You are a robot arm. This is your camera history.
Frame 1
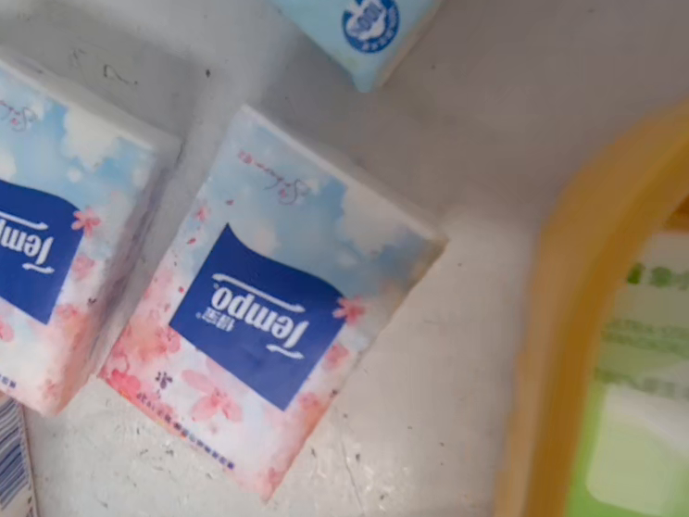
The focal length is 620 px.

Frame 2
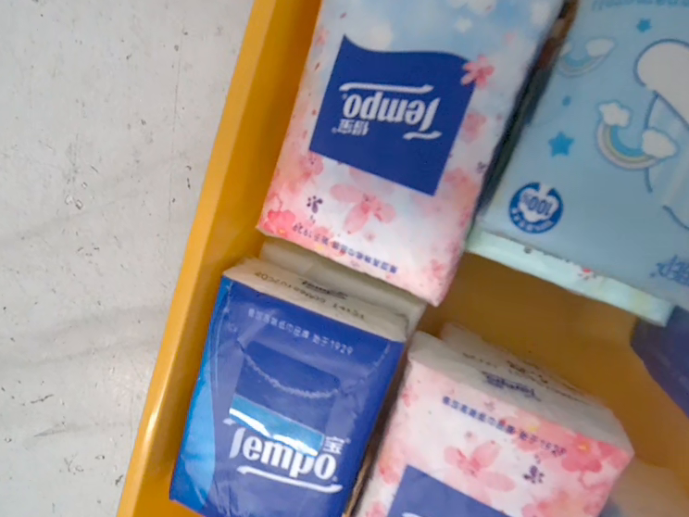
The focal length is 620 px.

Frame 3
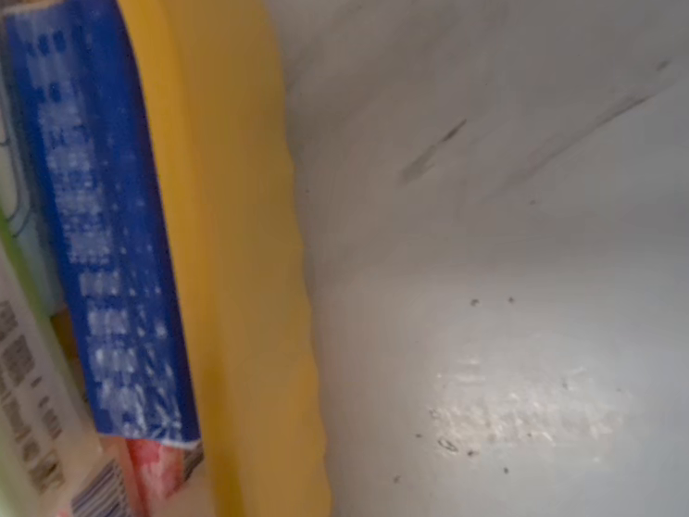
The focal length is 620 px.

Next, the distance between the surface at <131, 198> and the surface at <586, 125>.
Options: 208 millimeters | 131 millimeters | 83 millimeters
83 millimeters
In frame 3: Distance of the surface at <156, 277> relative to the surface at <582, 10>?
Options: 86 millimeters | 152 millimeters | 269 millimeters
86 millimeters
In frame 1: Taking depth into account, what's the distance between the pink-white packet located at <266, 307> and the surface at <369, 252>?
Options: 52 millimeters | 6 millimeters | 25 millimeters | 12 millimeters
25 millimeters
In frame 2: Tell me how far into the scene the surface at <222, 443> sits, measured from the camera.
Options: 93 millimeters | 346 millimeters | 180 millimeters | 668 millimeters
180 millimeters
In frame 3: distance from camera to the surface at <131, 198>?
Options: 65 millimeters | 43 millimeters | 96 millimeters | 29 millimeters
96 millimeters
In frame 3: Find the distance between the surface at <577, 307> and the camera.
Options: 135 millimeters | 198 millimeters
135 millimeters
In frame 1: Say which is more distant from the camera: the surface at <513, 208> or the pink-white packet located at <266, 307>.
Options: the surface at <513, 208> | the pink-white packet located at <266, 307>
the surface at <513, 208>
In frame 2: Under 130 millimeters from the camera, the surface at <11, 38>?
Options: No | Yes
No
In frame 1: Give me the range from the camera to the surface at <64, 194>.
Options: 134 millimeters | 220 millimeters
134 millimeters
